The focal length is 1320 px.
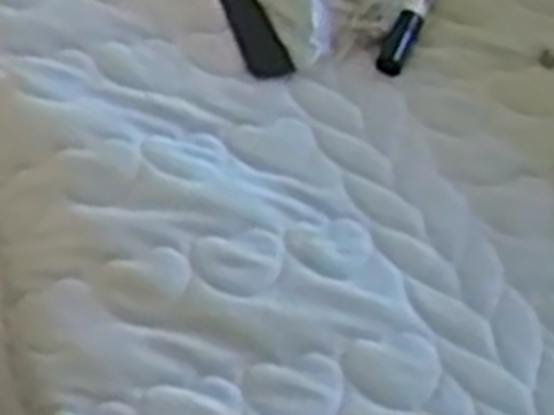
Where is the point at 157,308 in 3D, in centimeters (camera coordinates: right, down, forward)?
(-5.2, 4.4, 57.4)

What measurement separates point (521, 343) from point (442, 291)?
0.136ft

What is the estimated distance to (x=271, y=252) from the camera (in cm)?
59.1

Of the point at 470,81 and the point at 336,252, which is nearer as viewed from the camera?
the point at 336,252

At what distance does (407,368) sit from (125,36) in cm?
22.6

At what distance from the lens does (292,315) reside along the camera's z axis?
575 mm

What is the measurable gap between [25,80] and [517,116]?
0.25 metres

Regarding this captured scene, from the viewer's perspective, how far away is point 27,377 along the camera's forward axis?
0.58 metres

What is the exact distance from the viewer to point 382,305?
58.5 centimetres

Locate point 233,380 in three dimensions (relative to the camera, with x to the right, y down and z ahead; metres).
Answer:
(-0.019, 0.072, 0.557)

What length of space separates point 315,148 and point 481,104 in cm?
9.5

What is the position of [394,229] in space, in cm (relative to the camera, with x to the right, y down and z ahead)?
(5.4, 1.0, 61.0)

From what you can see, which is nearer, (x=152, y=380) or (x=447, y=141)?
(x=152, y=380)

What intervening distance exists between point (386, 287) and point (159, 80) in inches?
6.20

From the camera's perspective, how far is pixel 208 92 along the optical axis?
650 mm

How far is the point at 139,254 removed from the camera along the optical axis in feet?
1.92

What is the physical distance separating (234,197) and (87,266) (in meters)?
0.07

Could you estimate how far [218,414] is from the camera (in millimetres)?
548

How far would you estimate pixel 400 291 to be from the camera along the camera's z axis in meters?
0.59

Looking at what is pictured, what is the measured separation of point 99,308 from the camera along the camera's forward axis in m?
0.58
